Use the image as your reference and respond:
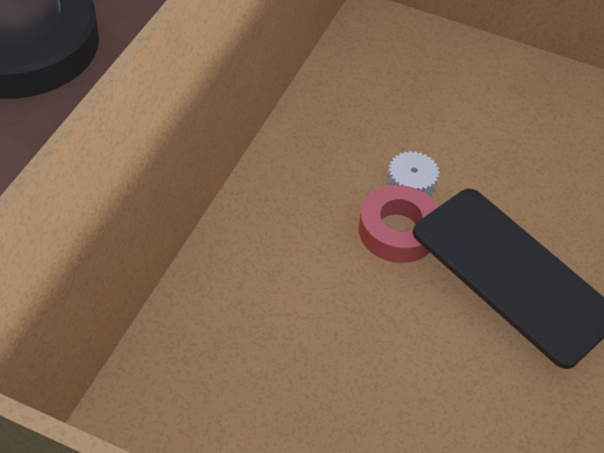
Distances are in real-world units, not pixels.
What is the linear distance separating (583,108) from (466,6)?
0.142 meters

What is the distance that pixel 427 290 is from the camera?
72.0cm

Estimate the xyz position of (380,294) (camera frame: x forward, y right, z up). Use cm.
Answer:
(71.5, 5.7, -5.0)

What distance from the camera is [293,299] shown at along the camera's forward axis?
2.322 ft

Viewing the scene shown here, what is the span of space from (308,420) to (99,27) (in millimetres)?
426

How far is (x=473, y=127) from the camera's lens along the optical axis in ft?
2.709

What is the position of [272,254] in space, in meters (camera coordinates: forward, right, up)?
(0.732, -0.022, -0.021)

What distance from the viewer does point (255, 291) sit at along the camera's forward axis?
710mm

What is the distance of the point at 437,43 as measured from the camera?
0.889 metres

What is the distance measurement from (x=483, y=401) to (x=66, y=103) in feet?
1.373

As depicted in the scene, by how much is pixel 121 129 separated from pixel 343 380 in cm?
23.5

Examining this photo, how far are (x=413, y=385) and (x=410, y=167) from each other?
185mm

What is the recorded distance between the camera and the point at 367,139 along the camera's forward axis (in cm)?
81.0

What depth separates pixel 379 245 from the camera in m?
0.725

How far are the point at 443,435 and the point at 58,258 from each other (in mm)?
279

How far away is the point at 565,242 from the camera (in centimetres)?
75.5

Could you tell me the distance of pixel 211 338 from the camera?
0.684 m

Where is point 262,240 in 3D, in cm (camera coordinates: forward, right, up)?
(73.9, -2.9, -1.0)
